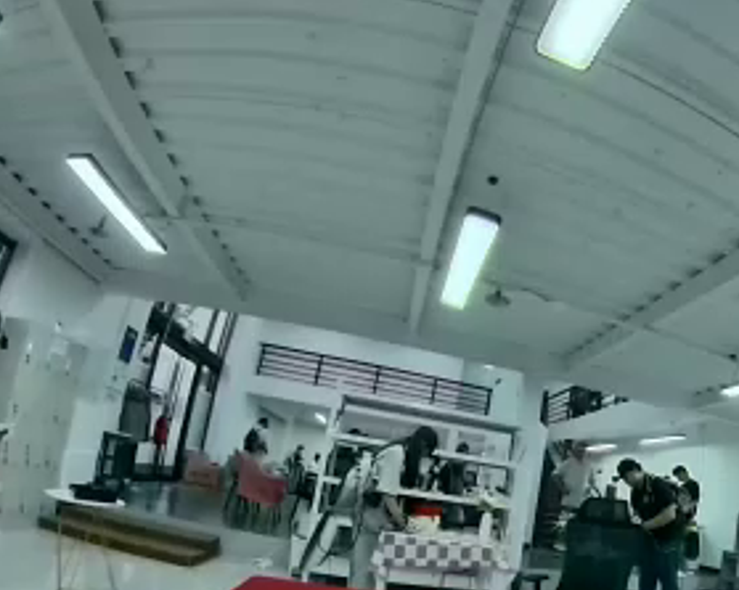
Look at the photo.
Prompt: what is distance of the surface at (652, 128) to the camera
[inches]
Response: 64.7 in

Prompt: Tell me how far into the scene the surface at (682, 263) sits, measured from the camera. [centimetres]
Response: 227.0 cm

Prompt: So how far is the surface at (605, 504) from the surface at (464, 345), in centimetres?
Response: 272.0 cm

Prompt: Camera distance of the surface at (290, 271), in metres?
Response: 4.203 m

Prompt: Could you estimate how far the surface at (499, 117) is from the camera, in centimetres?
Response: 198.1 cm

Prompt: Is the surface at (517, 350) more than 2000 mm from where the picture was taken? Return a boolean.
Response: true

